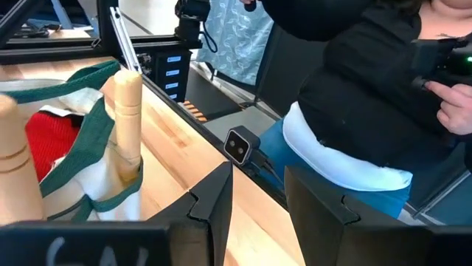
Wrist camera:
- in-plane offset from the tool axis to the bag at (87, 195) (cm; use signs: + is left and down): (+11.5, +4.1)
- remaining gripper advance to the wooden handle at (128, 80) (cm): 6.0
- lateral gap from the fingertips to the wooden handle at (128, 80) (cm; count left as positive): +8.1
- end effector approach offset of the bag (cm): 4.4
